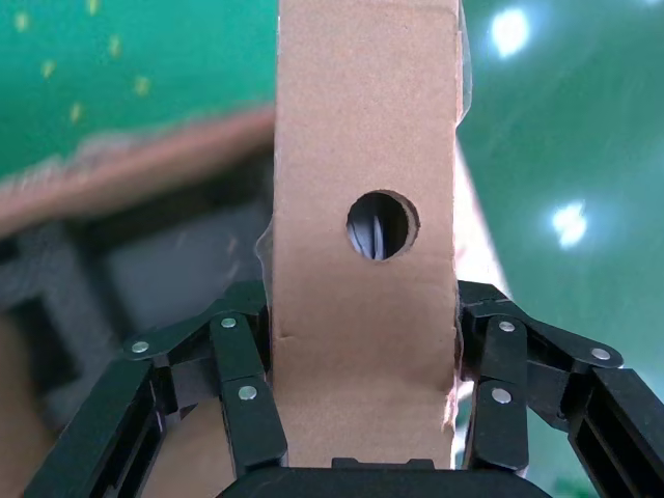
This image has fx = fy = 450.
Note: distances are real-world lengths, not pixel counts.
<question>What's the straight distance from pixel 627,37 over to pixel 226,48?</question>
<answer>about 63.3cm</answer>
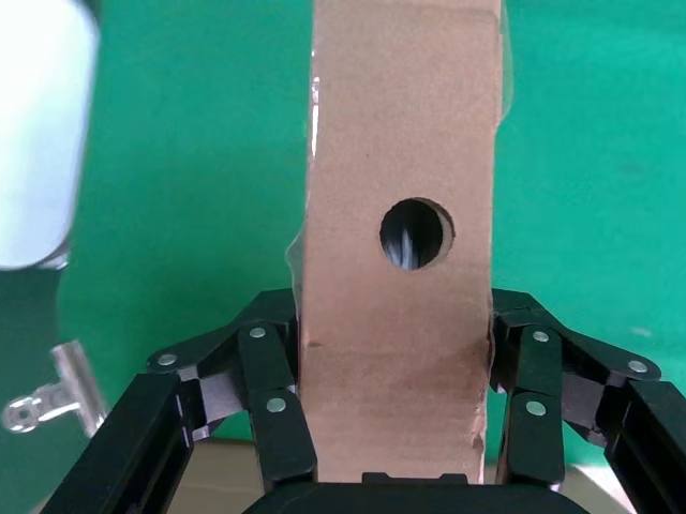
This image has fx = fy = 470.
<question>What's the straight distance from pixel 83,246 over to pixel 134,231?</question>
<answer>about 4.4cm</answer>
